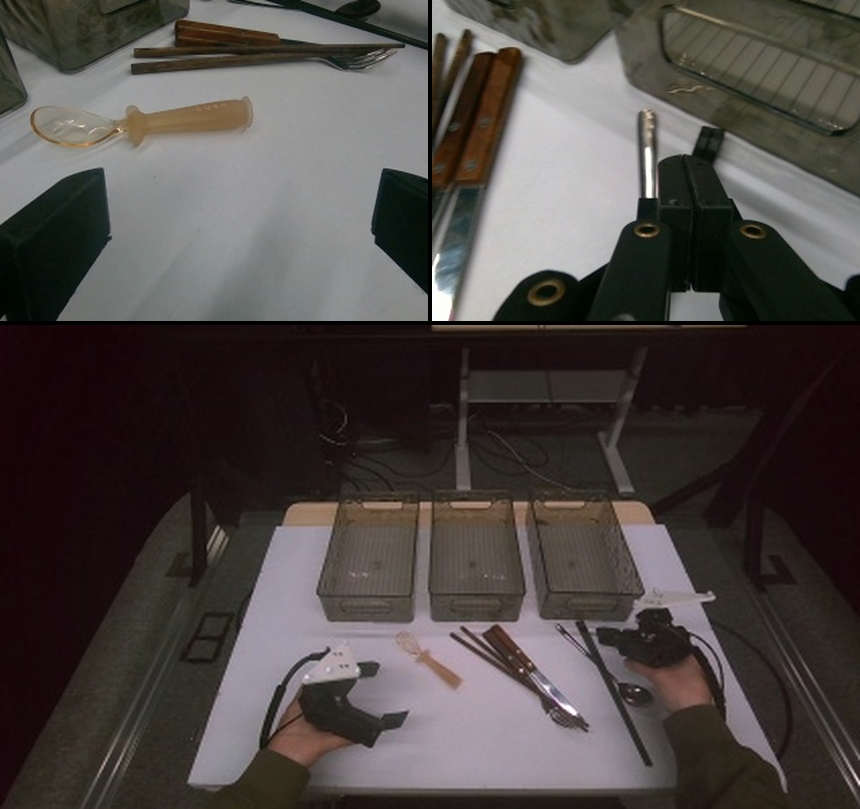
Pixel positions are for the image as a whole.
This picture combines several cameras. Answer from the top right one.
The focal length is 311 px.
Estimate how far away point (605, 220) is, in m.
0.145
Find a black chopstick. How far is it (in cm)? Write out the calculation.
Location: (709, 140)
Edges: (698, 139), (721, 147)
Span in pixels = sqrt((721 - 698)^2 + (147 - 139)^2) = 24 px
Physical span: about 1.2 cm
Depth = focal length * physical span / span in pixels = 311 * 1.2 / 24 = 15.5 cm
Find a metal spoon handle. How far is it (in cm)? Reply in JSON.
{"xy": [646, 153], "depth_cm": 16.1}
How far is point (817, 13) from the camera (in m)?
0.087
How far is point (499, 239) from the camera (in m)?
0.148
